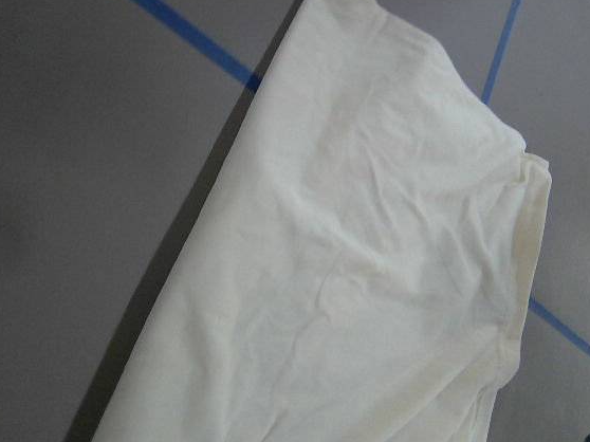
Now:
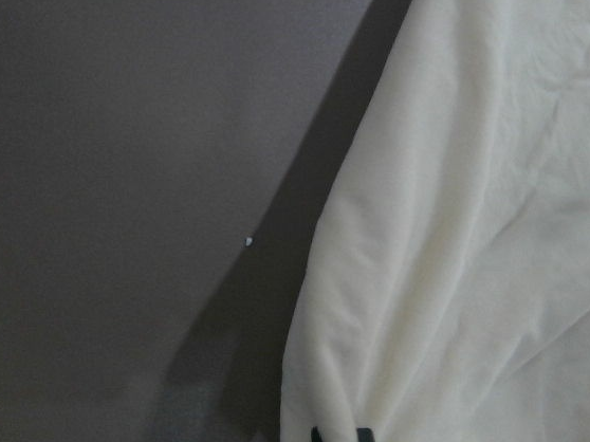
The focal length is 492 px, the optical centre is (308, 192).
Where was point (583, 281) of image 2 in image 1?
out of view
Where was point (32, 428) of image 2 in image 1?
out of view
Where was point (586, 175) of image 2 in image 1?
[329, 384]
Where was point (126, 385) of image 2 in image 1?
out of view
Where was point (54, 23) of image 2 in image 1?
out of view
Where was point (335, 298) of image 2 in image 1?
out of view
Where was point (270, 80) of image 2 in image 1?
[36, 392]
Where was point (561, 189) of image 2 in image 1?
[307, 403]
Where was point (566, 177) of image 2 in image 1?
[310, 392]
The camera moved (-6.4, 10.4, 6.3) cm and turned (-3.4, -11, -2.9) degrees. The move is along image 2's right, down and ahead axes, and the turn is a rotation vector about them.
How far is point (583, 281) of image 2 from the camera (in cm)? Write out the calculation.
Match in image 1: out of view, so can't triangulate
Depth ≈ 22.8 cm
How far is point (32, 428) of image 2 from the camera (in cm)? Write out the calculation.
Match in image 1: out of view, so can't triangulate
Depth ≈ 14.0 cm
